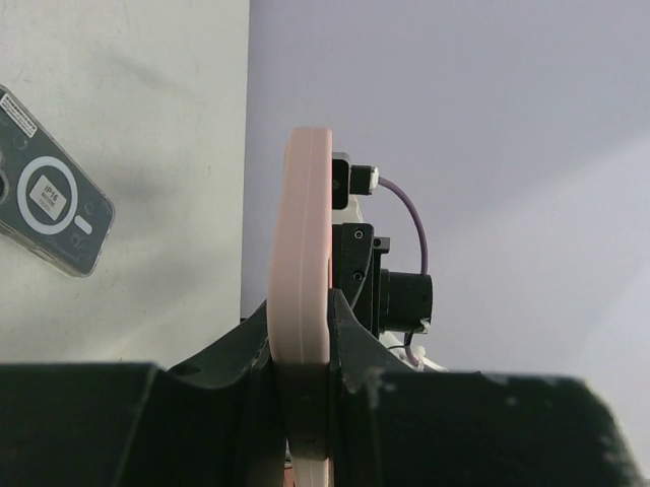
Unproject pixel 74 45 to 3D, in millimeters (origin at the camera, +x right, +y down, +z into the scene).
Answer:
(-197, -161, 313)

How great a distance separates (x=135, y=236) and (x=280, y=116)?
1.601 ft

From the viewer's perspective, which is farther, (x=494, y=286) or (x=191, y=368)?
(x=494, y=286)

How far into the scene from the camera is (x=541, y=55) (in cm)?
76.5

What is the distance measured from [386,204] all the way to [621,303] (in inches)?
21.01

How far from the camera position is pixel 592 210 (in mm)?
801

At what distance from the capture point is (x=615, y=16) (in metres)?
0.749

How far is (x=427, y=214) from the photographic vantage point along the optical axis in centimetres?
82.4

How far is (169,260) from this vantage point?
0.500 metres

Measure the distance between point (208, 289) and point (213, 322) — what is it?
68mm

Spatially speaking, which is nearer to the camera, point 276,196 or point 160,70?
point 160,70

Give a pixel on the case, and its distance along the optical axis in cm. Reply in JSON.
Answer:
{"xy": [46, 198], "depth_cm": 28.3}

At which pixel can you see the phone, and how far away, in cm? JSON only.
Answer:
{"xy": [301, 254], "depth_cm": 8.4}

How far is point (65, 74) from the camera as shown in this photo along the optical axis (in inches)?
12.02

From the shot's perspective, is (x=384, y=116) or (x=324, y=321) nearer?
(x=324, y=321)

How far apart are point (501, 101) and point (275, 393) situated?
847 millimetres

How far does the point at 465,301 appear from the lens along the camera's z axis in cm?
84.5

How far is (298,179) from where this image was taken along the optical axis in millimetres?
100

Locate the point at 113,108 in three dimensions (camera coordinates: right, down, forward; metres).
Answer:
(-0.194, -0.130, 0.366)
